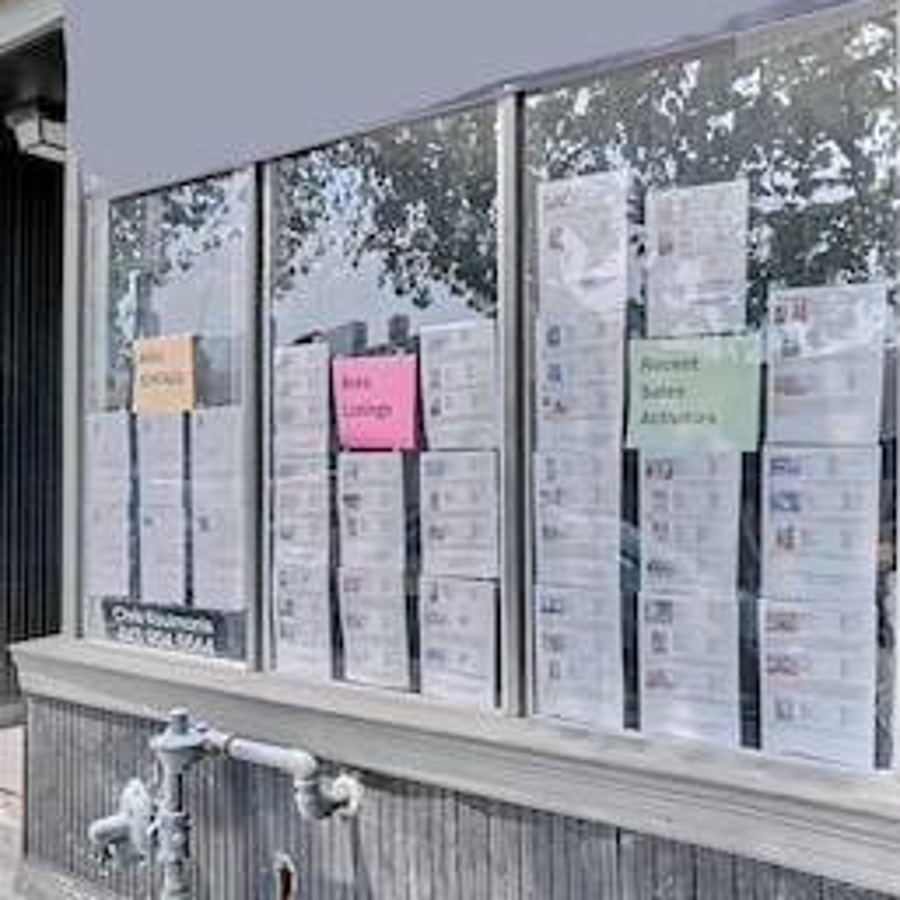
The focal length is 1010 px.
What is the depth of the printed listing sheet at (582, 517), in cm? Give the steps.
Edge pixels: (578, 446), (578, 587)
Real span ~ 30.4 cm
Span in the image = 587 - 446 = 141 px
Depth = focal length * real span / span in the image = 1010 * 30.4 / 141 = 217.8 cm
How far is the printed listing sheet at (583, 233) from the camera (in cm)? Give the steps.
Edge pixels: (583, 176), (583, 312)
Real span ~ 29.2 cm
Span in the image = 312 - 176 = 136 px
Depth = focal length * real span / span in the image = 1010 * 29.2 / 136 = 216.9 cm
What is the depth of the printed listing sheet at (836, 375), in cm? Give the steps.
Edge pixels: (828, 285), (828, 446)
Real span ~ 29.9 cm
Span in the image = 446 - 285 = 161 px
Depth = focal length * real span / span in the image = 1010 * 29.9 / 161 = 187.6 cm
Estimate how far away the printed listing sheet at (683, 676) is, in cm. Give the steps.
Edge pixels: (689, 593), (689, 738)
Real span ~ 29.4 cm
Span in the image = 738 - 593 = 145 px
Depth = focal length * real span / span in the image = 1010 * 29.4 / 145 = 204.8 cm
